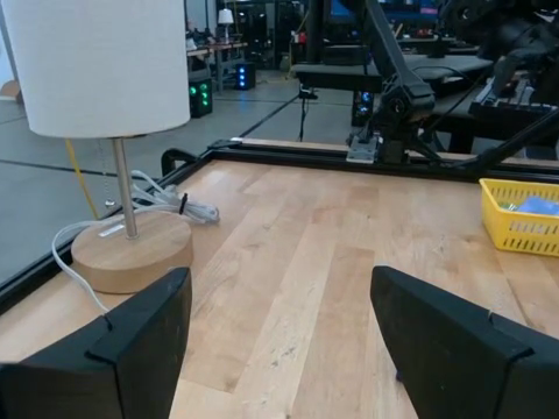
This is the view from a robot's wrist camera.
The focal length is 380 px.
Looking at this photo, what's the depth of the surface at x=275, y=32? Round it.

around 523cm

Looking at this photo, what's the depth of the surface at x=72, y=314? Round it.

around 36cm

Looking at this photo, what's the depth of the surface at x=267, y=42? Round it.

around 528cm

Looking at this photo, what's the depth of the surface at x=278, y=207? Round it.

around 59cm

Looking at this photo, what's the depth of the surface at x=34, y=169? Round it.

around 306cm

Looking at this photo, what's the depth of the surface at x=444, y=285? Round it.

around 42cm

